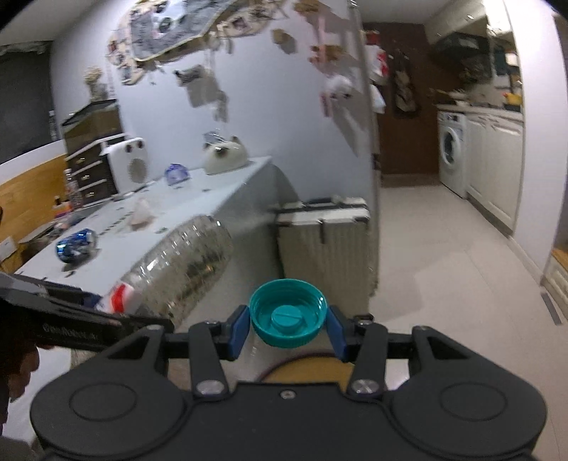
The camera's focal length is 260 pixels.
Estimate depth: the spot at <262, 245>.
About 82.4 centimeters
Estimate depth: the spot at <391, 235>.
About 176.7 centimeters
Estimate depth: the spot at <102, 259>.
About 42.2 centimeters
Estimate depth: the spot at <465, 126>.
About 174.6 centimeters
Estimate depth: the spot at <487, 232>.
About 155.1 centimeters
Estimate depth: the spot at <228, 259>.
About 24.8 centimeters
